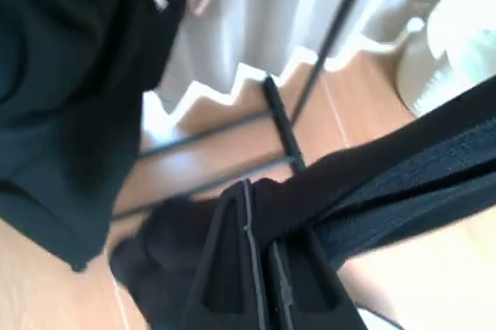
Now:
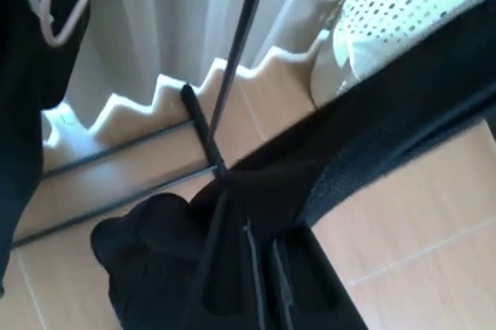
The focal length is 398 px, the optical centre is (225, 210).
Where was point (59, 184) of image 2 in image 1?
[141, 169]
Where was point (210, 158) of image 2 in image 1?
[288, 149]
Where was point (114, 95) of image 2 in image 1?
[197, 85]
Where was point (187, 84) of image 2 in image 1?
[269, 76]
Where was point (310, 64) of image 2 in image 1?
[398, 55]
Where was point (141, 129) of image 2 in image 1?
[222, 119]
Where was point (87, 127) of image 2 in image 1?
[169, 115]
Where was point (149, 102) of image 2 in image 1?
[230, 93]
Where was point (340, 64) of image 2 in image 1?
[436, 55]
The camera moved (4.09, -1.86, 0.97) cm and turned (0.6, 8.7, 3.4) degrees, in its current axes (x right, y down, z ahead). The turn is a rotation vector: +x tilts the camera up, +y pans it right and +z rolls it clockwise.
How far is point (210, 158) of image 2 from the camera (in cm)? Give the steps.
Same point in image 1: (288, 149)
Lens distortion: small
Corrected for the turn = (288, 149) rotated by (-0.6, -8.7, -3.4) degrees = (223, 152)
Shift in x = 223 - 210 = 13 px
Pixels from centre = 223 - 225 = -2 px
Depth = (focal length × move right - pixels from centre × move ahead) / shift = (398 × 4.09 - (-2) × 0.97) / 13 = (1627.82 - (-1.94)) / 13 = 1629.76 / 13 = 125.4 cm
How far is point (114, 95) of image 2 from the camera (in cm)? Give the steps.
Same point in image 1: (197, 85)
Lens distortion: small
Corrected for the turn = (197, 85) rotated by (-0.6, -8.7, -3.4) degrees = (128, 90)
Shift in x = 128 - 114 = 14 px
Pixels from centre = 128 - 225 = -97 px
Depth = (focal length × move right - pixels from centre × move ahead) / shift = (398 × 4.09 - (-97) × 0.97) / 14 = (1627.82 - (-94.09)) / 14 = 1721.91 / 14 = 123.0 cm
